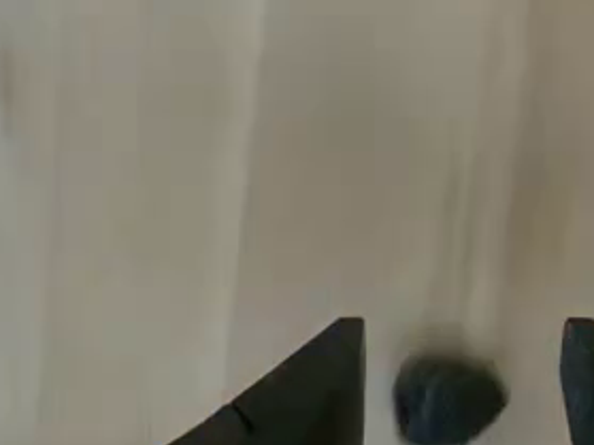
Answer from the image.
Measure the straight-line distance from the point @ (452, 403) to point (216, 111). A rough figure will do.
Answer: 9 cm
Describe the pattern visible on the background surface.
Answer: Faint, blurry, roughly vertical streaks
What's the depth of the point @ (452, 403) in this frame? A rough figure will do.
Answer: 16 cm
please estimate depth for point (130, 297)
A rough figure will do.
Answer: 17 cm
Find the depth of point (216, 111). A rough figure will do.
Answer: 16 cm
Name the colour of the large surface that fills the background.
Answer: Pale greyish beige
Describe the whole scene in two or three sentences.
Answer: A blurry close-up shows a pale surface filling most of the view. Dark gripper parts reach in along the bottom and at the right edge, with a dark, rounded, blurry shape between them.
